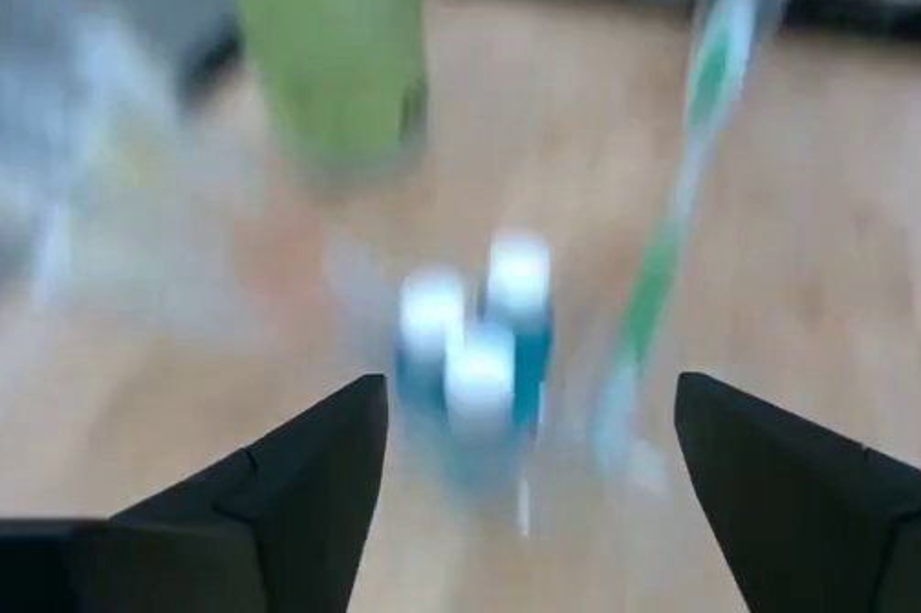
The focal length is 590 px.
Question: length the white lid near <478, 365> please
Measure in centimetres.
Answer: 3.9 centimetres

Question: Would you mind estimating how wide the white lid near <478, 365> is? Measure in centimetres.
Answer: 2.1 centimetres

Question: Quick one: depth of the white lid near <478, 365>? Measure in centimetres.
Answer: 18.6 centimetres

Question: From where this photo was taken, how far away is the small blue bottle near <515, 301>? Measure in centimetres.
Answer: 20.4 centimetres

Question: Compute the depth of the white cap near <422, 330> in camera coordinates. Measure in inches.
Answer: 7.7 inches

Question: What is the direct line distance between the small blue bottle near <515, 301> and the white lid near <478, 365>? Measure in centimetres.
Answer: 3.0 centimetres

